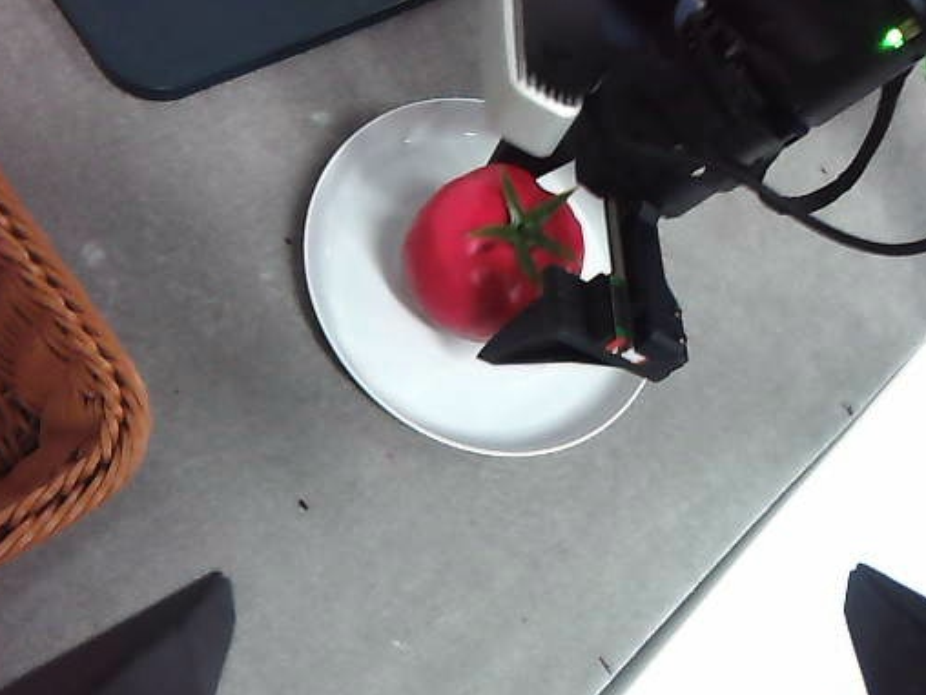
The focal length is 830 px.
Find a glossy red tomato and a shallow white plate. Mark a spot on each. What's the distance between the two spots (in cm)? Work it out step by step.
Glossy red tomato: pixel (483, 254), depth ≈ 36.0 cm
Shallow white plate: pixel (385, 354), depth ≈ 38.8 cm
Difference in the image plane ≈ 6.4 cm
Depth difference = 38.8 − 36.0 = 2.8 cm
Distance = √(difference in the image plane² + depth difference²) = √(6.4² + 2.8²) = 7.0 cm
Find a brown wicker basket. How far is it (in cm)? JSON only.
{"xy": [20, 373], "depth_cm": 31.1}
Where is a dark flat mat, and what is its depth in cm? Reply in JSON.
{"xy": [254, 8], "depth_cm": 40.8}
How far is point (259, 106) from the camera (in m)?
0.401
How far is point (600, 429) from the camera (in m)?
0.411
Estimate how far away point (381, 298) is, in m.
0.395
